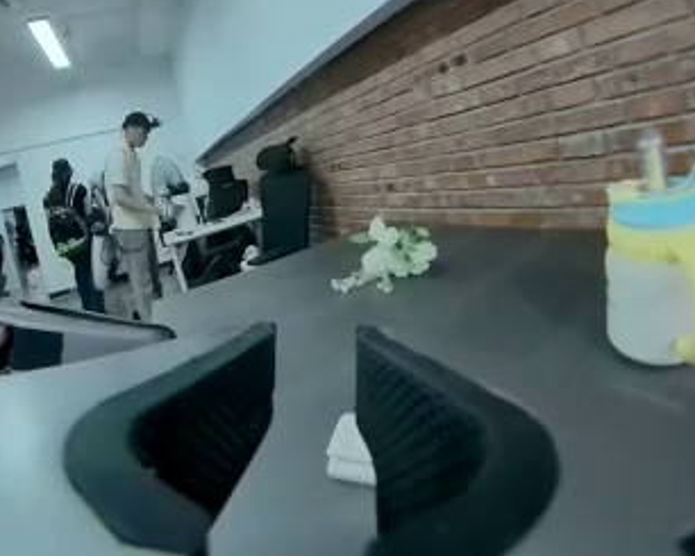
Between pixel (285, 484) and pixel (260, 130), the one lying at greater depth is pixel (260, 130).
The real-world distance between pixel (580, 96) and pixel (503, 377) is approximately 648 millimetres.
Pixel (239, 203) sits 2512 millimetres from the camera.
